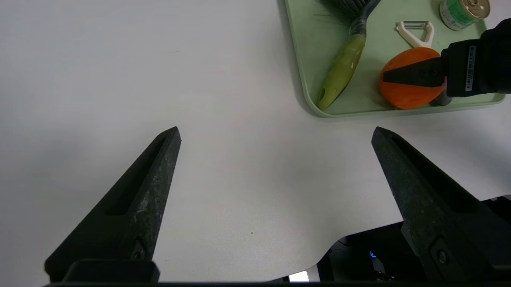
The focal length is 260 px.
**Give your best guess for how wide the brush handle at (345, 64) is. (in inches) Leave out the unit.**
1.1

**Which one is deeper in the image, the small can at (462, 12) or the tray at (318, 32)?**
small can

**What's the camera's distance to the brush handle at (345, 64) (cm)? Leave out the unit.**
31.8

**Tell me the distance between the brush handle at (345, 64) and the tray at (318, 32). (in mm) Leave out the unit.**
68

